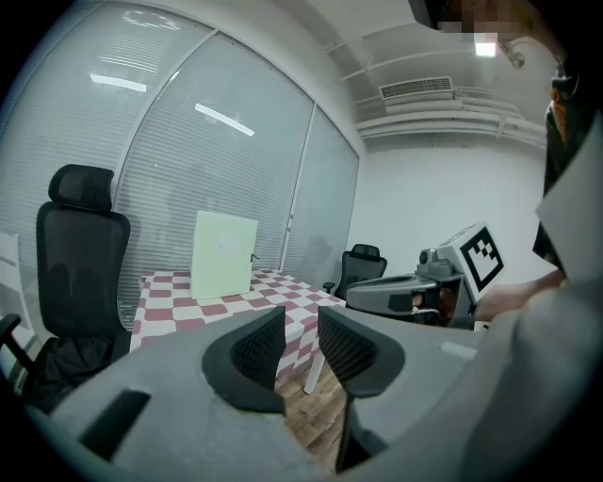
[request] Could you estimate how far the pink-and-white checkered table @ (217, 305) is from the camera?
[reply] 44.0 cm.
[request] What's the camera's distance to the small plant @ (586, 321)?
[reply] Not found.
